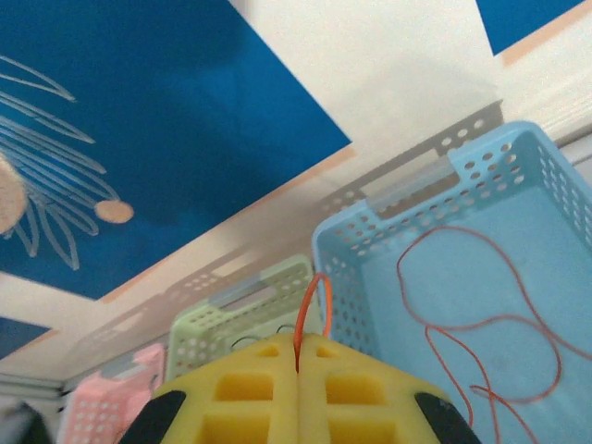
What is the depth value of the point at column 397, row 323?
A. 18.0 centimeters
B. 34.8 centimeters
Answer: B.
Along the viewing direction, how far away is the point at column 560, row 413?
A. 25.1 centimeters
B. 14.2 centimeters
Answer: A.
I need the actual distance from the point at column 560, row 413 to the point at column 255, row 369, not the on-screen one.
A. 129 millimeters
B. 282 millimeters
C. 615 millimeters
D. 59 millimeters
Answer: B.
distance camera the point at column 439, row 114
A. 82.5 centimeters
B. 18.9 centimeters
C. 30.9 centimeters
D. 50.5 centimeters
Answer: C.
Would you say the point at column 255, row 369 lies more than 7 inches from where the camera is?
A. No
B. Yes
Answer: A.
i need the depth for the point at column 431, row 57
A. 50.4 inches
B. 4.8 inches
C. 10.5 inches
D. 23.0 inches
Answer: C.
